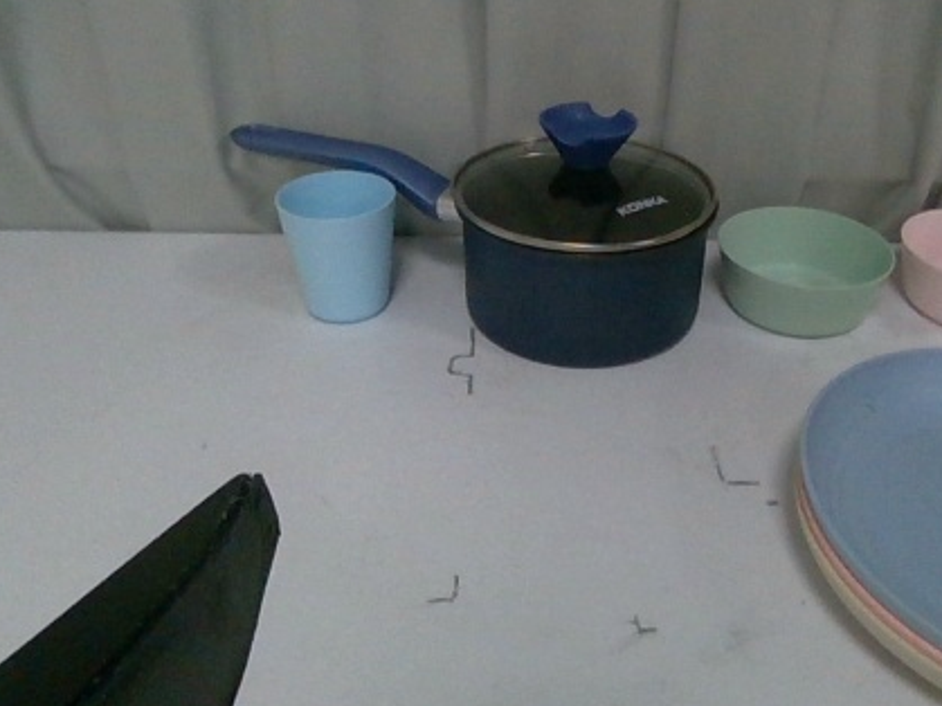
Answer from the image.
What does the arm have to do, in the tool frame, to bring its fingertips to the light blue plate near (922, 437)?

Right 20.3 centimeters / down 24.5 centimeters / forward 30.9 centimeters

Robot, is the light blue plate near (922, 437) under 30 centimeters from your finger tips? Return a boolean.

False

